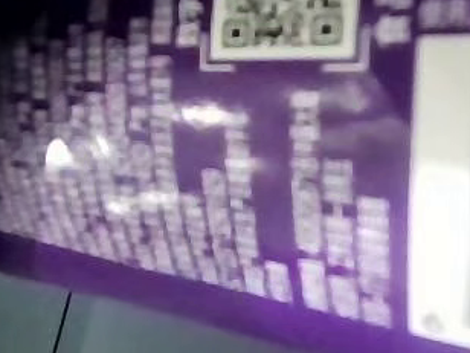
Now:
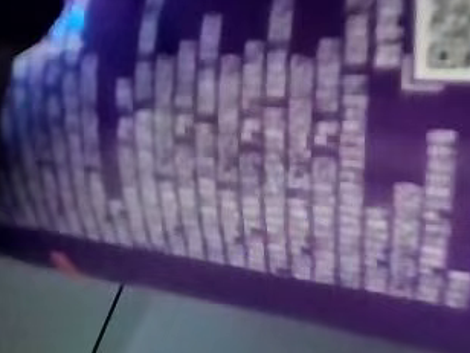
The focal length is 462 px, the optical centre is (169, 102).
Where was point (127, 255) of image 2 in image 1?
on the gripper
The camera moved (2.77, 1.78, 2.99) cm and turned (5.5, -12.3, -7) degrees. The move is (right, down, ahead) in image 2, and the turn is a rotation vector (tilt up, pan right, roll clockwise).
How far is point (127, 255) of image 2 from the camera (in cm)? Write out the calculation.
Same point in image 1: it moves with the camera, so can't triangulate
Estimated depth ≈ 7.3 cm
